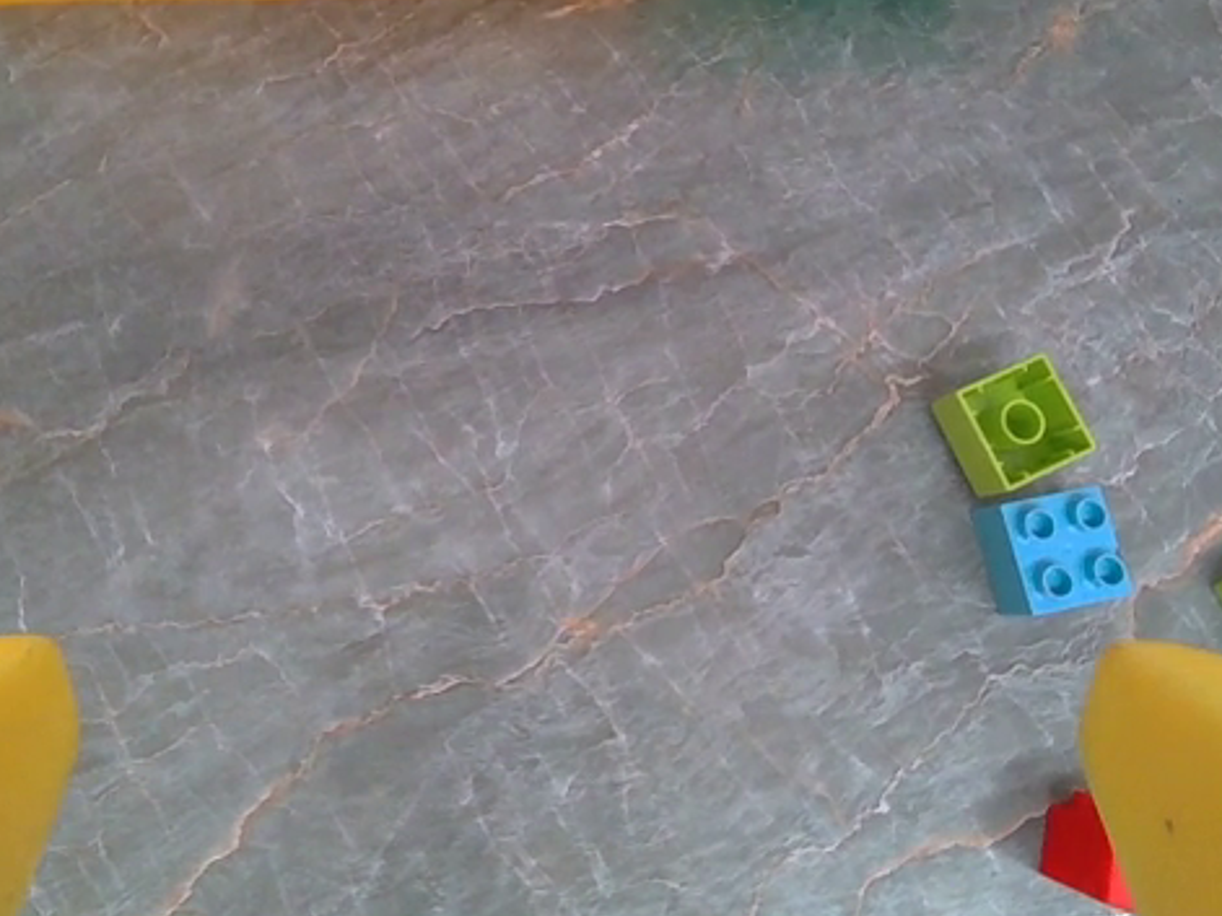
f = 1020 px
> Picture-wise, does getting the red lego near (x=1080, y=862) to the blue brick near (x=1046, y=546) require moving it down or up?
up
> In this photo, would you say the lime green lego near (x=1010, y=424) is down or up from the red lego near (x=1080, y=862)?
up
> Is the blue brick near (x=1046, y=546) less than 0.7 inches wide? True or false?
False.
> Is the lime green lego near (x=1010, y=424) too wide to fit between gripper fingers opened all the way to 3.3 inches? True or false?
False.
